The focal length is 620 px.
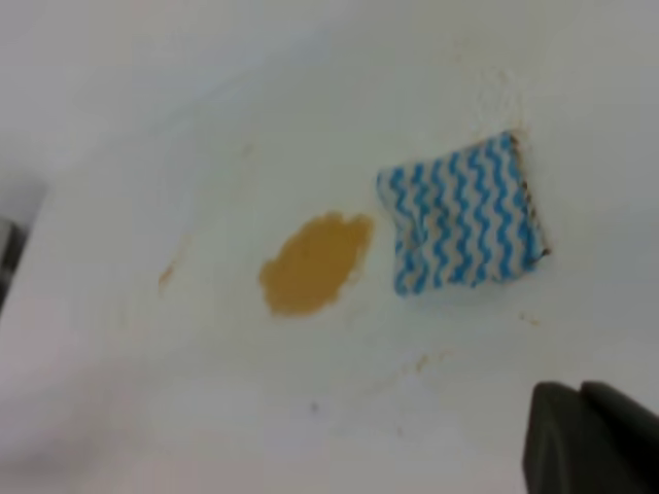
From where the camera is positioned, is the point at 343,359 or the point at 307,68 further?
the point at 307,68

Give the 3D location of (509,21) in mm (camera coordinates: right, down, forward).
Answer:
(137, -176, 454)

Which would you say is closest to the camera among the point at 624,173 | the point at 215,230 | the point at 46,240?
the point at 624,173

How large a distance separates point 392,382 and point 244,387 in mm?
115

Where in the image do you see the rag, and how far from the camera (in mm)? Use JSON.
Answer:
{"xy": [465, 218], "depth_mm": 380}

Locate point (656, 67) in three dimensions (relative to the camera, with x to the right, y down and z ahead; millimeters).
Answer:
(200, -117, 373)

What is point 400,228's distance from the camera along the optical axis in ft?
1.355

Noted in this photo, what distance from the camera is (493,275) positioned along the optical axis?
361 mm

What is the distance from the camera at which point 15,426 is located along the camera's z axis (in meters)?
0.568

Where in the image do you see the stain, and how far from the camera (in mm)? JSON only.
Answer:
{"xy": [314, 263], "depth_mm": 454}

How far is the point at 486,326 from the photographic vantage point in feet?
1.178

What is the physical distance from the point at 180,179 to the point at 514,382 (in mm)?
380

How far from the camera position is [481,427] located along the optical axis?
336 mm

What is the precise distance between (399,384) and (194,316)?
19.6 cm

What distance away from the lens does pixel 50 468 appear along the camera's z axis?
20.27 inches

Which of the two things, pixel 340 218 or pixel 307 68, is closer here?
pixel 340 218

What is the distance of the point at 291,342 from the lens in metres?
0.432

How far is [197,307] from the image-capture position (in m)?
0.503

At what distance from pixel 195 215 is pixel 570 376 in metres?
0.351
